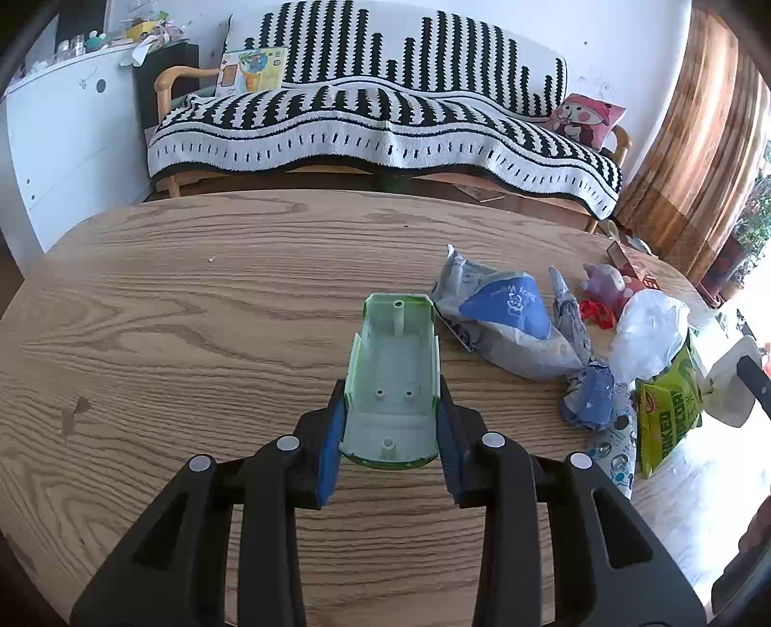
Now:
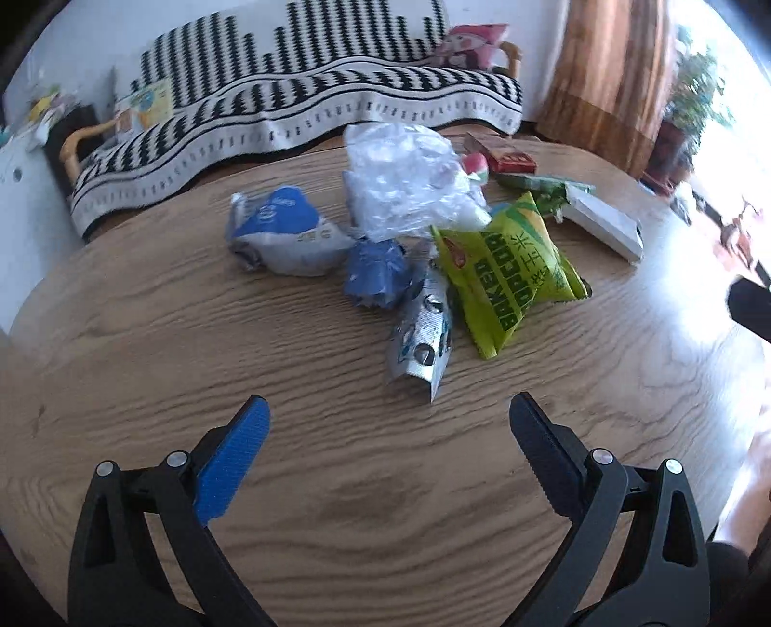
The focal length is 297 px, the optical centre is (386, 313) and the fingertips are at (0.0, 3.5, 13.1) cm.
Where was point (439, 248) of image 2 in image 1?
[638, 393]
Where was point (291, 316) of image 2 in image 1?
[503, 418]
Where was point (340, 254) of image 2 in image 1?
[566, 371]
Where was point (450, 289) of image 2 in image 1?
[638, 426]
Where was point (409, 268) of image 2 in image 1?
[615, 399]
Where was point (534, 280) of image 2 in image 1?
[689, 426]
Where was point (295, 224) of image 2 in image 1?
[537, 326]
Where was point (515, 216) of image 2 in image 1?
[685, 374]
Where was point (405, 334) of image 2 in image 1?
[613, 460]
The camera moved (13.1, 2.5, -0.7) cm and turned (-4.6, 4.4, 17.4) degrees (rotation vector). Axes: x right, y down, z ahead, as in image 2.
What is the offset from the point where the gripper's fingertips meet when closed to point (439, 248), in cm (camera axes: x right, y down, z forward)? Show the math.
Same point in image 1: (638, 393)
Lens distortion: too large to triangulate
Depth by eye ≈ 15.6 cm
Right of the camera = (x − centre x) × depth / focal length = (439 − 386) × 15.6 / 297 = 2.8 cm
Down from the camera = (y − centre y) × depth / focal length = (248 − 313) × 15.6 / 297 = -3.4 cm
From the fingertips = (right, down, depth) − fingertips = (2.8, -3.4, 15.6) − (0.0, 3.5, 13.1) = (2.8, -6.9, 2.5) cm
Would closing now pinch that exact spot? no
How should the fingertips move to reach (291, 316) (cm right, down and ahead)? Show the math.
Same point in image 1: (503, 418)
Lens distortion: too large to triangulate
Depth by eye ≈ 17.6 cm
Right of the camera ≈ -5.8 cm
Down from the camera ≈ 0.2 cm
From the fingertips = (right, down, depth) − fingertips = (-5.8, 0.2, 17.6) − (0.0, 3.5, 13.1) = (-5.8, -3.3, 4.5) cm
Would closing now pinch that exact spot? no
